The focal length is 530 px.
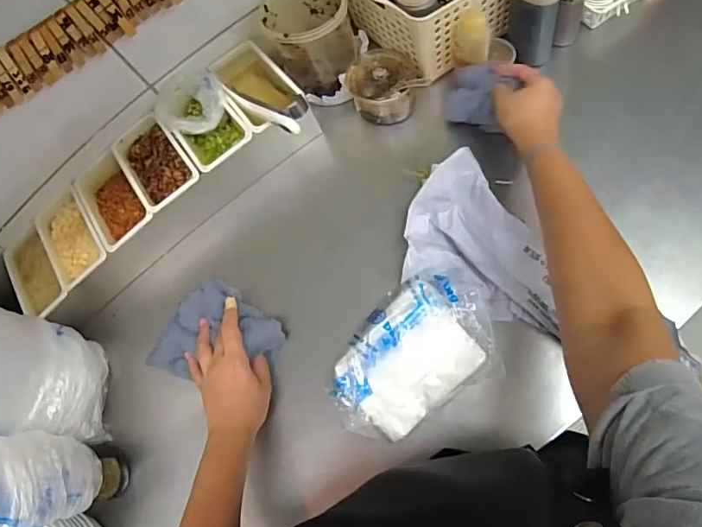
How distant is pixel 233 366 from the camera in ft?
1.759

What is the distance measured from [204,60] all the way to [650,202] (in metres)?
0.564

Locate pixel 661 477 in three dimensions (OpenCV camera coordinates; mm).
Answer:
(152, 94, 208)

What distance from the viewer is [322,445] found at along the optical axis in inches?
21.57

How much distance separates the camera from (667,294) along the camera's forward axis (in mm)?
529

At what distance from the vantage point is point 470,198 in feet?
1.806

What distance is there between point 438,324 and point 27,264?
1.763 feet

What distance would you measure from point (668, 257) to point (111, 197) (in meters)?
0.686

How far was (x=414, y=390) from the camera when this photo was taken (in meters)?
0.531

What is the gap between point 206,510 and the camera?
1.410 ft

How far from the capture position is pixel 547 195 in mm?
443

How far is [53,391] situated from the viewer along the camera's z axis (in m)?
0.502

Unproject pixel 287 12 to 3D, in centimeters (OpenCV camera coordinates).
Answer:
(-7.2, -31.6, 60.5)

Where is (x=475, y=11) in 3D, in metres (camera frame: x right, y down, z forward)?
(0.144, -0.296, 0.556)

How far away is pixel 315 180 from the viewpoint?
0.686 m
